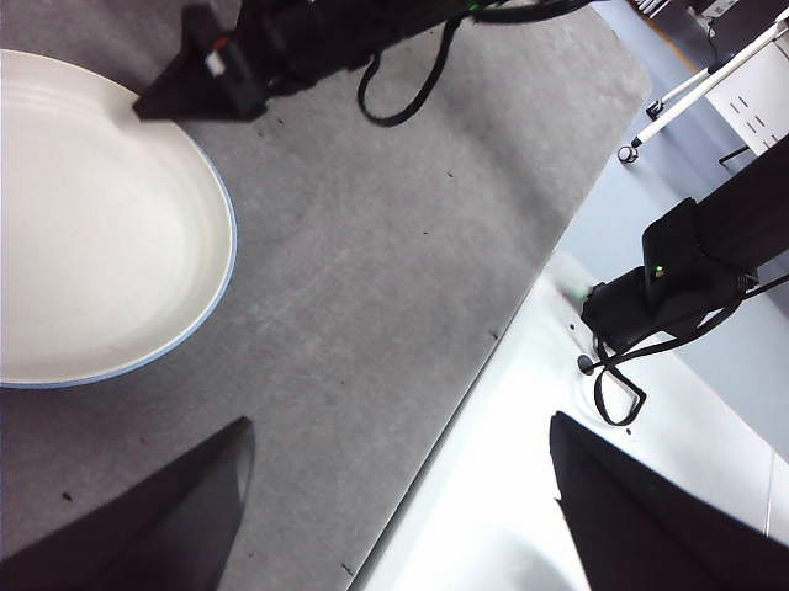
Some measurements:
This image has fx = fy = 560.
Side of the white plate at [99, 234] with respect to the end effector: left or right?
left
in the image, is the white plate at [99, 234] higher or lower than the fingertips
higher
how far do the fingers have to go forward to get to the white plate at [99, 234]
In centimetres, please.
approximately 21.7 cm
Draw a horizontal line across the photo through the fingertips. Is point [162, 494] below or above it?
below
